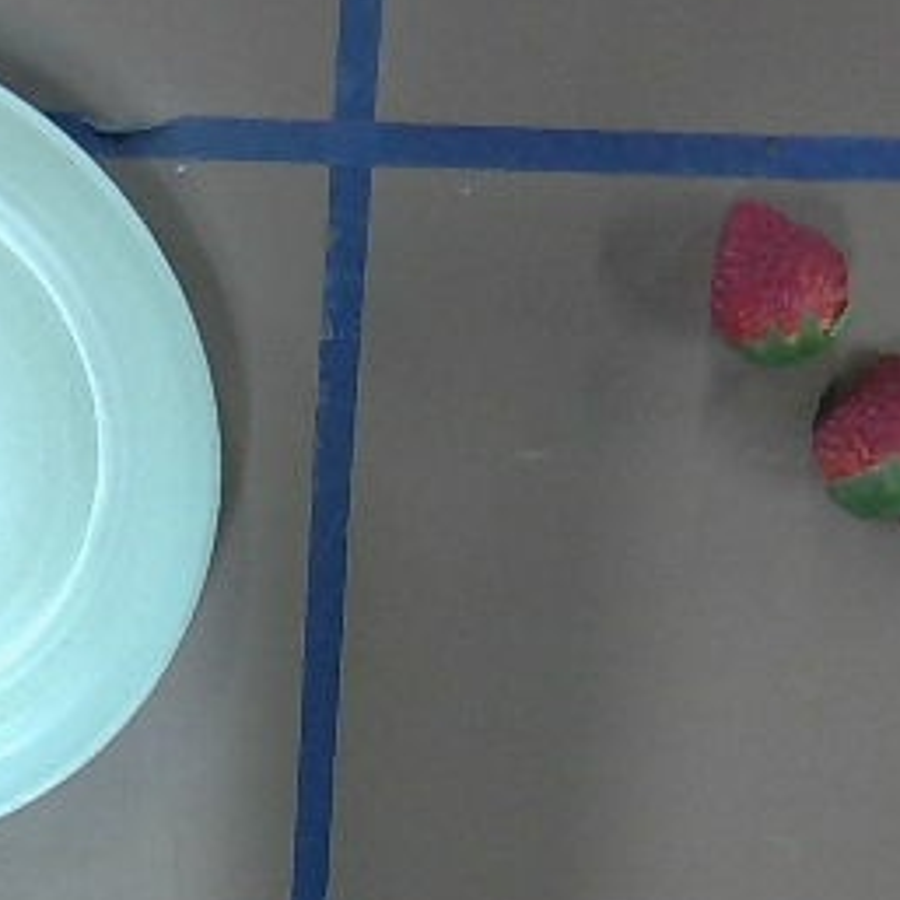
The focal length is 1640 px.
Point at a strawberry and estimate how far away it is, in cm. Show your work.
Pixel: (779, 271)
Opposite edges: (717, 260), (842, 323)
Apparent size = √((842 − 717)² + (323 − 260)²) = 140 px
Real size ≈ 3.2 cm
Distance = focal length × real size / apparent size = 1640 × 3.2 / 140 = 37.5 cm
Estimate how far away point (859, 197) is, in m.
0.395
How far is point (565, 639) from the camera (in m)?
0.431
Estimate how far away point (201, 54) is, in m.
0.380
